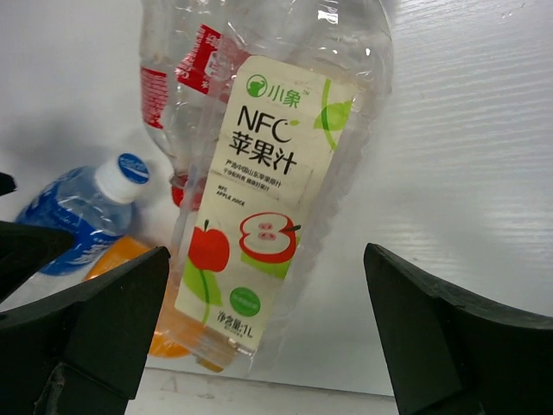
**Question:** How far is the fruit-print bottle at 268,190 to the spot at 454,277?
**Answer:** ~0.143 m.

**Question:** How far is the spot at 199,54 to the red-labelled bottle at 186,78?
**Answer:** ~0.013 m.

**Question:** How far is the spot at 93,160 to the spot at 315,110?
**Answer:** ~0.220 m.

